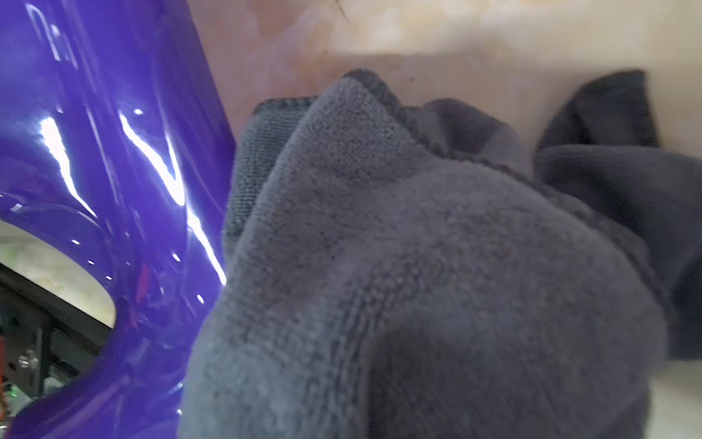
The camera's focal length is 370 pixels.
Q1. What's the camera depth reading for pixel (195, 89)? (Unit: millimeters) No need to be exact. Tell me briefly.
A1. Maybe 123 mm.

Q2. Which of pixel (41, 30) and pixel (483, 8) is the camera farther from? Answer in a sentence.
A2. Pixel (483, 8) is further.

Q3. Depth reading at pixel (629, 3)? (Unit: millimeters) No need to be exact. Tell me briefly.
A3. Roughly 131 mm from the viewpoint.

